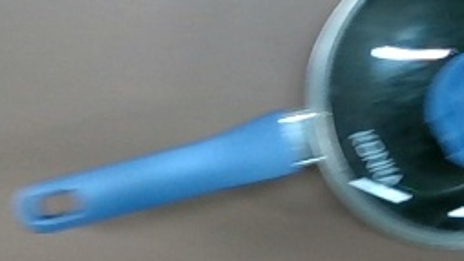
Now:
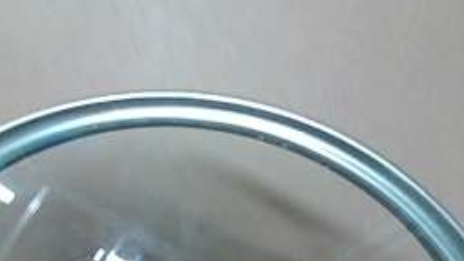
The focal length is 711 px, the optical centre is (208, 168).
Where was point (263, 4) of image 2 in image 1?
out of view
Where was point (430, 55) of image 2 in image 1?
out of view
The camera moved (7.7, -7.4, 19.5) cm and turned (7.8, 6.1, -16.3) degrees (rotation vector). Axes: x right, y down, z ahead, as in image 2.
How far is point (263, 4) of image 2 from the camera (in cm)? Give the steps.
Match in image 1: out of view, so can't triangulate
Estimated depth ~ 28.6 cm
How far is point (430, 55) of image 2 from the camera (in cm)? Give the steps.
Match in image 1: out of view, so can't triangulate
Estimated depth ~ 28.8 cm
